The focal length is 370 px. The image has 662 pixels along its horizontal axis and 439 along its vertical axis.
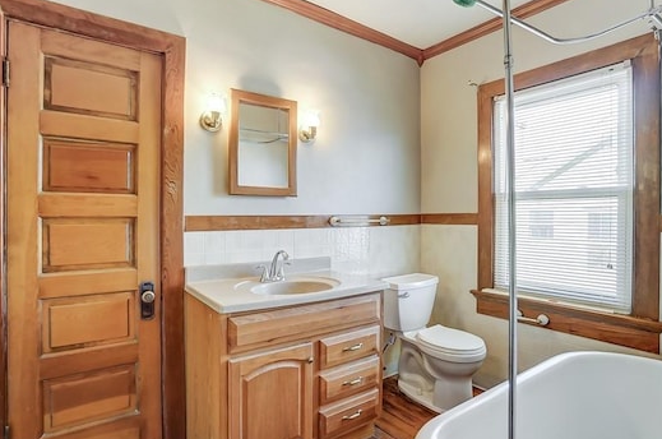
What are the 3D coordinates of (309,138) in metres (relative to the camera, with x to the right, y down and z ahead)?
(-0.14, -0.51, 2.29)

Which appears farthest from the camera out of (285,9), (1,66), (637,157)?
(285,9)

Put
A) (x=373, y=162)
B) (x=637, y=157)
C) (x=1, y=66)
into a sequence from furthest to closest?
(x=373, y=162) → (x=637, y=157) → (x=1, y=66)

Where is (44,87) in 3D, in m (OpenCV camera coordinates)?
(-1.26, -0.58, 1.60)

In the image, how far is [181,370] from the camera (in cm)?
189

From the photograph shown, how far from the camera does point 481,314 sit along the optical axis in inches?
101

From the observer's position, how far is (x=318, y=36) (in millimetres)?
2362

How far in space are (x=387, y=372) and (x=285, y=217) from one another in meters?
1.39

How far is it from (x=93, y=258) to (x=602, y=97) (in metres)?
2.75

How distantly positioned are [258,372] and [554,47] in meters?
2.40

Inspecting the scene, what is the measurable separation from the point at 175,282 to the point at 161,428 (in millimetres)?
740

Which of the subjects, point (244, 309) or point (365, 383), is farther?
point (365, 383)

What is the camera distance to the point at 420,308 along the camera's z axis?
98.0 inches

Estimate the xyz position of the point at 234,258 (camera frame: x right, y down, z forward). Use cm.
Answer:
(-55, 22, 206)

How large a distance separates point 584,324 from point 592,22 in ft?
5.49

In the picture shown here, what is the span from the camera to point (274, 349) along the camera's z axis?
1.63 meters

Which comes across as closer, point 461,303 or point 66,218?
point 66,218

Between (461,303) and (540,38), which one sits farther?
(461,303)

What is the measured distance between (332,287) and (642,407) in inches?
59.0

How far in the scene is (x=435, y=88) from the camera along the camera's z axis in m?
2.84

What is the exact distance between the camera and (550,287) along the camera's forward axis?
7.37ft

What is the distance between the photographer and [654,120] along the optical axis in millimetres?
1808

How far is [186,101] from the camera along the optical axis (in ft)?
6.27
